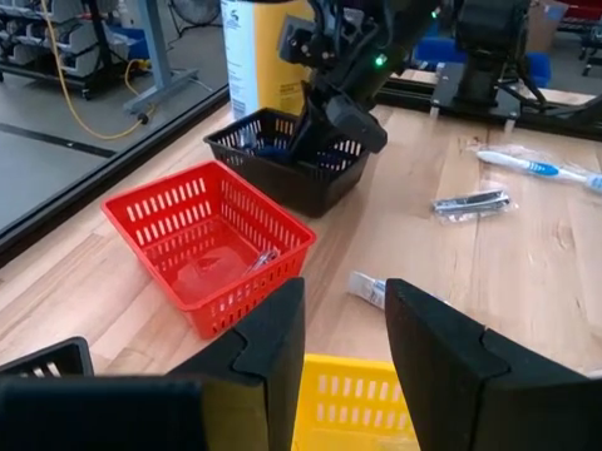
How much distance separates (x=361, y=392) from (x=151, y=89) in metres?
2.89

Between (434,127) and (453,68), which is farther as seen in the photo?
(453,68)

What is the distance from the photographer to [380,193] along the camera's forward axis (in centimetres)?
44.7

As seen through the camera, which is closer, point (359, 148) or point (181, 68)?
point (359, 148)

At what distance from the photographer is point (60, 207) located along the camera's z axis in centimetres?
40.4

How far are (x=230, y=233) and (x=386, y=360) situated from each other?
18.7cm

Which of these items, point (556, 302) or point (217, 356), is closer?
point (217, 356)

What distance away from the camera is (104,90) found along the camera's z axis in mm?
2828

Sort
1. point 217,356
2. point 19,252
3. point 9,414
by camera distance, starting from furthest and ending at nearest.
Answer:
point 19,252
point 217,356
point 9,414

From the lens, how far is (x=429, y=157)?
50.9 centimetres

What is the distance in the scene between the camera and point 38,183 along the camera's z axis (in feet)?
6.45

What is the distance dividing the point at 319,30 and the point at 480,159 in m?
0.28

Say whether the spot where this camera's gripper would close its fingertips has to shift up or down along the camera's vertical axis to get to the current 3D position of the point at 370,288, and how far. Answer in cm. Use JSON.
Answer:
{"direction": "down", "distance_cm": 2.9}

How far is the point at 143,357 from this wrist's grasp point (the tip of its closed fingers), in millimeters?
229

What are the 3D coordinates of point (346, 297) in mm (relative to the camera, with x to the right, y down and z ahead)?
(37, 59, 332)

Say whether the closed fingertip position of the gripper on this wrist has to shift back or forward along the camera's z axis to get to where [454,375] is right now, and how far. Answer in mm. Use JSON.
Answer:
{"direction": "back", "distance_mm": 43}

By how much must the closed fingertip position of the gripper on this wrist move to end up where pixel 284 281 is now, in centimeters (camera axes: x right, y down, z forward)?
(-2.6, 2.5, 21.8)

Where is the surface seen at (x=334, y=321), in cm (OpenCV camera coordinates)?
(2.6, 7.4, 31.2)

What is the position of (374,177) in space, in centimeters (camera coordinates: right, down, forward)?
(8.5, -5.6, 47.2)

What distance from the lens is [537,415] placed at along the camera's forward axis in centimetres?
4.5

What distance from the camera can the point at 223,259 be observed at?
1.194 feet

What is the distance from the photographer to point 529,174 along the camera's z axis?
0.48 meters

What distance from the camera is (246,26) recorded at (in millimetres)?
443

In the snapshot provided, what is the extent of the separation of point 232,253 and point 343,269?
10.0 centimetres

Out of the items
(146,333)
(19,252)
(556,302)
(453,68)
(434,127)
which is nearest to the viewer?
(146,333)

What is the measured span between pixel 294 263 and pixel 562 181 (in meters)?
0.36

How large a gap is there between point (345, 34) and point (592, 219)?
315 millimetres
